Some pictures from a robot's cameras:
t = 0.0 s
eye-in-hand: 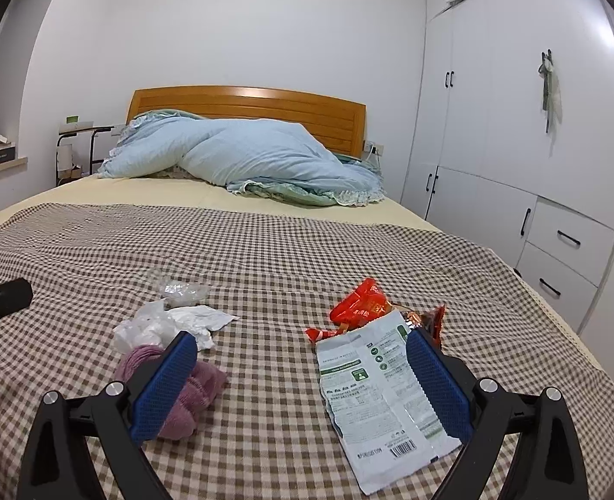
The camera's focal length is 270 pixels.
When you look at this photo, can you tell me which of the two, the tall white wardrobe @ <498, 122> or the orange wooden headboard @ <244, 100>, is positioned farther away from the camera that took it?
The orange wooden headboard
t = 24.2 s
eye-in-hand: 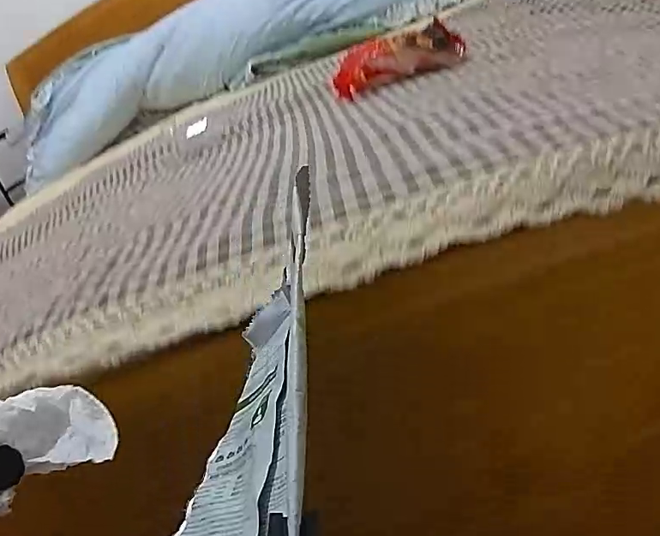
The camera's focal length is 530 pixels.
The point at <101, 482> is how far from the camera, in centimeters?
Roughly 28.8 cm
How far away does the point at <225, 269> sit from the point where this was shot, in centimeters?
Roughly 26.6 cm
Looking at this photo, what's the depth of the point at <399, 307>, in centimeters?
Roughly 24.6 cm
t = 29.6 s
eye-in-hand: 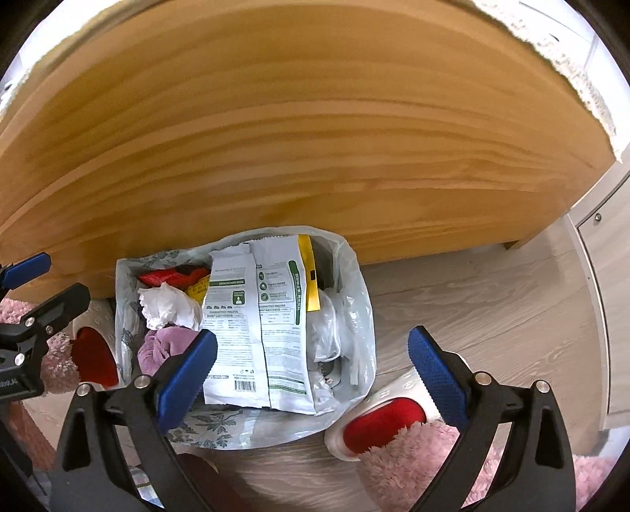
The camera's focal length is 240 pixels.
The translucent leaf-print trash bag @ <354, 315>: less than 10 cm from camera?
No
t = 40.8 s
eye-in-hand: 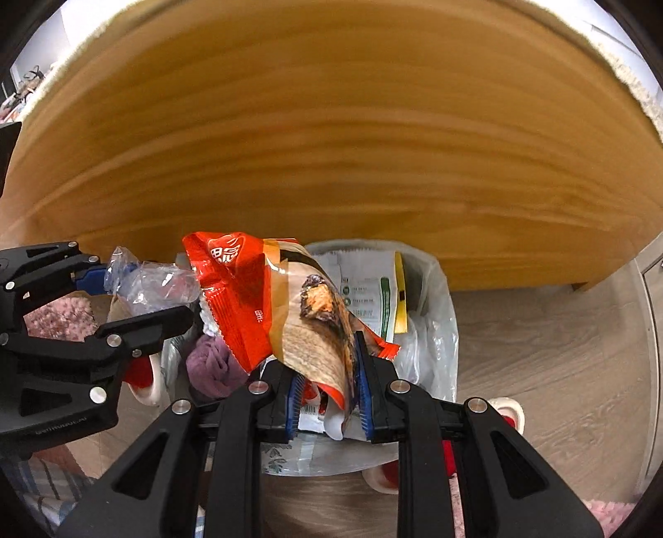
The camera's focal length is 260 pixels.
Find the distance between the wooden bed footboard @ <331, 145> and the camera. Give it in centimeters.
Roughly 13.7 cm
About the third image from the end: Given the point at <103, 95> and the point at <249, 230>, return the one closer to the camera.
The point at <249, 230>
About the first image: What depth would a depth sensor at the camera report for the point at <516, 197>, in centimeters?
Roughly 90.2 cm
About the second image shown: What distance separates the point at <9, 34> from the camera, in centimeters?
Roughly 194.0 cm
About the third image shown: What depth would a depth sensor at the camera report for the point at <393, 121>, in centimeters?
Roughly 13.4 cm
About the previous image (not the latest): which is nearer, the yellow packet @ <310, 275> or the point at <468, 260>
The yellow packet @ <310, 275>
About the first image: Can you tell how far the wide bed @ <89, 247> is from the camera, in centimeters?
Roughly 37.2 cm
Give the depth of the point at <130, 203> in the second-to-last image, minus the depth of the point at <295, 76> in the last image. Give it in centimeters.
5.7 cm
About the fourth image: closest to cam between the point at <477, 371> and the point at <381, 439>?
The point at <381, 439>
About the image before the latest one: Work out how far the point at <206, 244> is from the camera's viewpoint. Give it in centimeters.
Roughly 23.0 cm
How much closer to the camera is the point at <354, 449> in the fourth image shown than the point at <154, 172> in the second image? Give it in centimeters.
42.6 cm
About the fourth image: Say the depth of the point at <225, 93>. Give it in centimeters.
Roughly 10.0 cm
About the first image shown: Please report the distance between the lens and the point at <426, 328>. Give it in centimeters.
Roughly 27.6 cm
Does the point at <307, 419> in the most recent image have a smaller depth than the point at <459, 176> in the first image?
Yes
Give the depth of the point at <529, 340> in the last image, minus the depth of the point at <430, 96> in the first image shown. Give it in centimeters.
-121.7 cm
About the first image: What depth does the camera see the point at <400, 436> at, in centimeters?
Roughly 18.0 cm
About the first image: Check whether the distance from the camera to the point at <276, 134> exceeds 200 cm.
No
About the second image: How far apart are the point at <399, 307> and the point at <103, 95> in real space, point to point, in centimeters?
Roughly 163.8 cm
